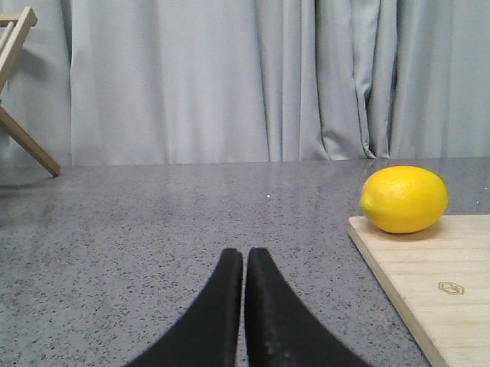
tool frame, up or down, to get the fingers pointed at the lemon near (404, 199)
down
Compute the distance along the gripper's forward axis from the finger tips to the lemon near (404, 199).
212 millimetres
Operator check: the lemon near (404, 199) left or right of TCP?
right
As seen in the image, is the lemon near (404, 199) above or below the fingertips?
above
